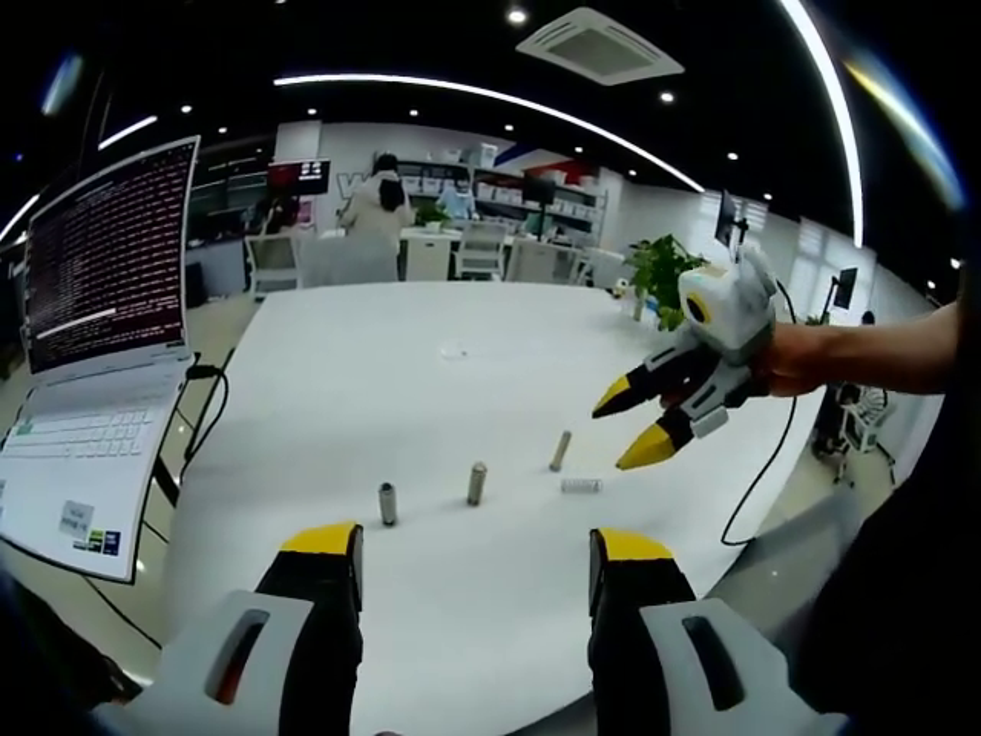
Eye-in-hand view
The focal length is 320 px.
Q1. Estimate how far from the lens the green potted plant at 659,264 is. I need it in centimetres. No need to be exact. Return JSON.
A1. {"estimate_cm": 77}

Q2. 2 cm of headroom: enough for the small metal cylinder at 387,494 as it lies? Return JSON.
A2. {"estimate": false}

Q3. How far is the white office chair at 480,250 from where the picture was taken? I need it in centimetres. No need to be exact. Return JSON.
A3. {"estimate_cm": 300}

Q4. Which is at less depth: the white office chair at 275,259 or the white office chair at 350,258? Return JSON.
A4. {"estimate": "white office chair at 350,258"}

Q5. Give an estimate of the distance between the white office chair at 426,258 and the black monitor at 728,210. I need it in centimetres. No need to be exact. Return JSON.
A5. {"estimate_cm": 256}

